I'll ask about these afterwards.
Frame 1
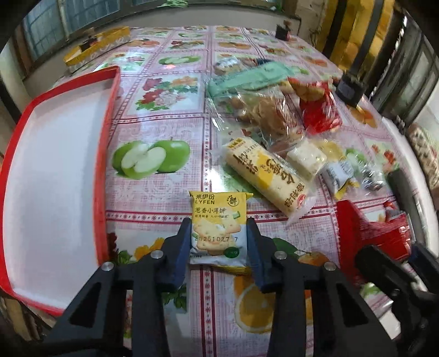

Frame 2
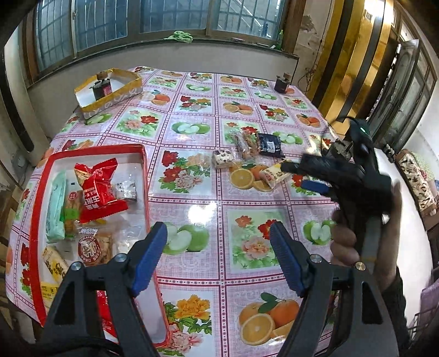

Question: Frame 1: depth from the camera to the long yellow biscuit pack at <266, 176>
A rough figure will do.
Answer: 134 mm

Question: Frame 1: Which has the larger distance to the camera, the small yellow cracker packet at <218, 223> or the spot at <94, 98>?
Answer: The spot at <94, 98>

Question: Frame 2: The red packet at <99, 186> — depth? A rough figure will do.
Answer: 169 mm

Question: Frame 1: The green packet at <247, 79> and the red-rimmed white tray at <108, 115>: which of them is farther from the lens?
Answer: The green packet

